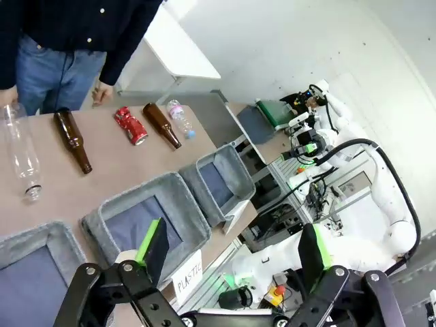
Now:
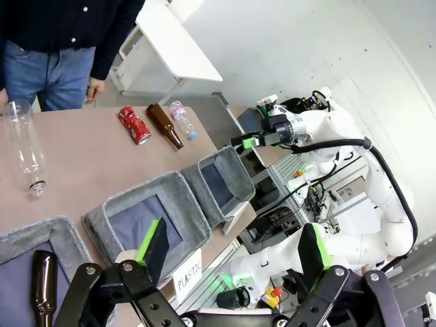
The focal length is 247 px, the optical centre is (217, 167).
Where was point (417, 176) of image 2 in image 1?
[419, 170]
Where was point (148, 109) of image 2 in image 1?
[144, 109]
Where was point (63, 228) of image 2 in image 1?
[59, 232]
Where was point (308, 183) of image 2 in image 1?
[309, 179]
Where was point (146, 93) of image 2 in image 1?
[144, 93]
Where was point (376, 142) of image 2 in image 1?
[377, 137]
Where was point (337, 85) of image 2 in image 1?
[336, 80]
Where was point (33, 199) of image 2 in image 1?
[29, 203]
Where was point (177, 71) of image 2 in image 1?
[174, 70]
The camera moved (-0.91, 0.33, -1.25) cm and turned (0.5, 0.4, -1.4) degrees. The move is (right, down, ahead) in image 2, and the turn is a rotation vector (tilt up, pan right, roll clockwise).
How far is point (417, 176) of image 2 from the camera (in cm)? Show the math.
Match in image 1: (419, 170)
Lens distortion: too large to triangulate
Depth by eye ≈ 237.4 cm
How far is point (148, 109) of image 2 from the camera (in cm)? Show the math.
Match in image 1: (144, 109)
Lens distortion: small
Without the rotation = (144, 109) rotated by (-0.5, -0.4, 1.4) degrees = (144, 109)
Parallax in x = 144 − 148 = -4 px, too small to triangulate
Depth by eye ≈ 87.2 cm
